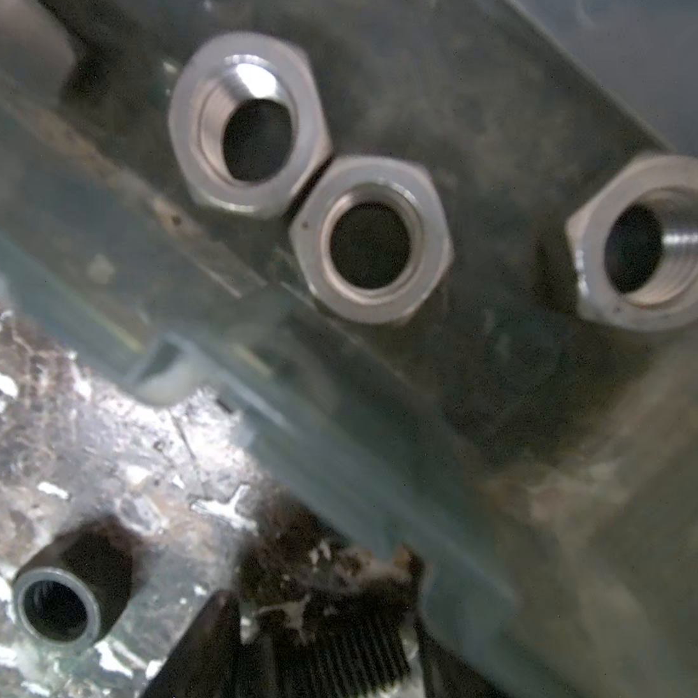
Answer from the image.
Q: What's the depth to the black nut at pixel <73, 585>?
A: 9.0 cm, roughly.
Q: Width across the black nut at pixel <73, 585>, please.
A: Approximately 2.2 cm.
